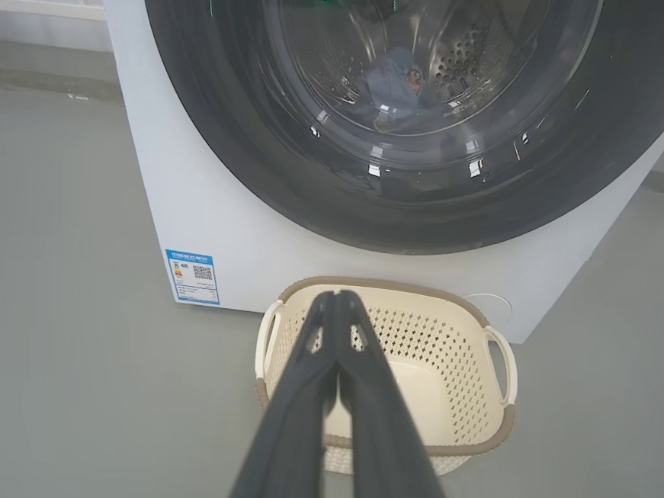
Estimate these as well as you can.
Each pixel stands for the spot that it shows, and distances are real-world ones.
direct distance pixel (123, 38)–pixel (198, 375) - 16.5 inches
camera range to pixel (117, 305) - 23.5 inches
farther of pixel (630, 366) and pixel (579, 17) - pixel (630, 366)
